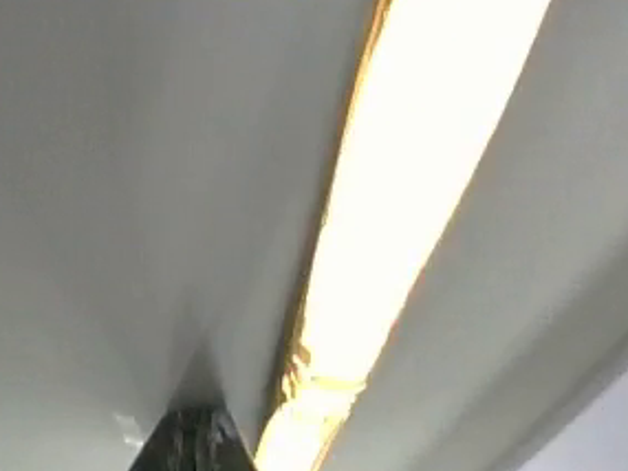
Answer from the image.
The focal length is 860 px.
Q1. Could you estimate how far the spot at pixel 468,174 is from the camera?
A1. Its depth is about 11.8 centimetres.

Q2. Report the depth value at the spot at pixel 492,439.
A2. Depth: 15.5 centimetres.

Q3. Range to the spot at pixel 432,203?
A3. The spot at pixel 432,203 sits about 12.0 centimetres away.

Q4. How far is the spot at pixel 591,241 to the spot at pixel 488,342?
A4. ~2.3 centimetres

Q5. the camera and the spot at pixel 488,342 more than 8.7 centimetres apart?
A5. yes

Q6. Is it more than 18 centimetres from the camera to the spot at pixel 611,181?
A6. no

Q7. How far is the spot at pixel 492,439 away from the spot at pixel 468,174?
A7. Looks like 5.9 centimetres.

